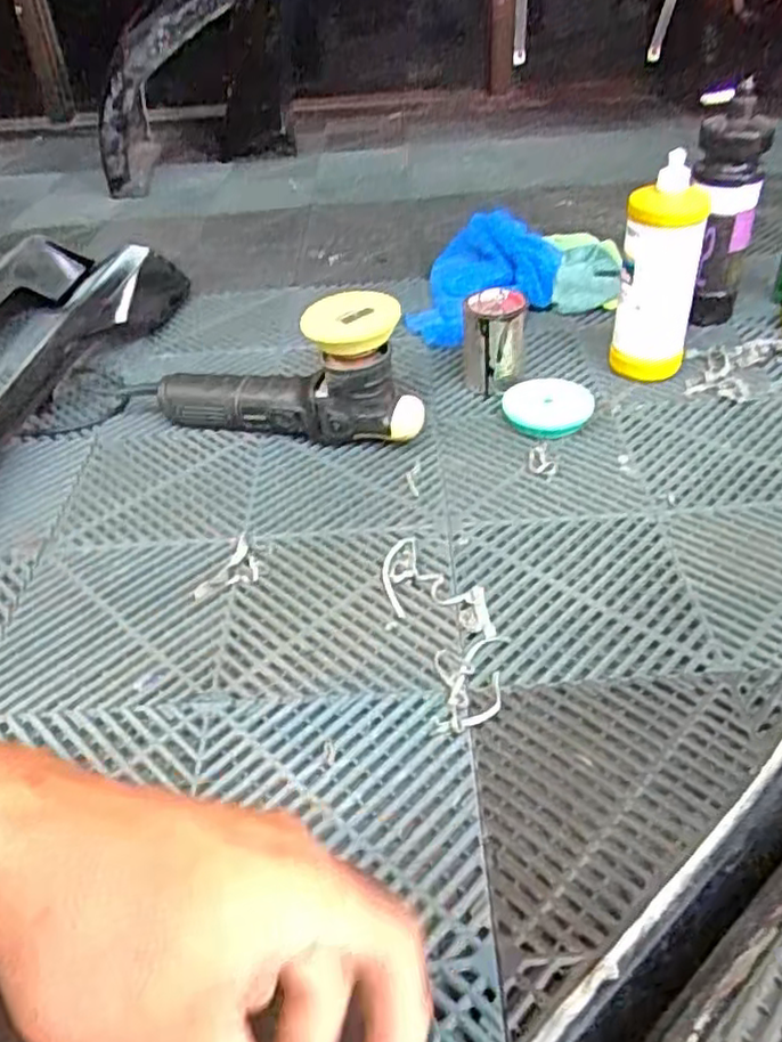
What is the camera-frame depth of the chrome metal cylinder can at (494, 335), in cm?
94.2
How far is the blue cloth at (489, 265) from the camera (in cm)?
113.0
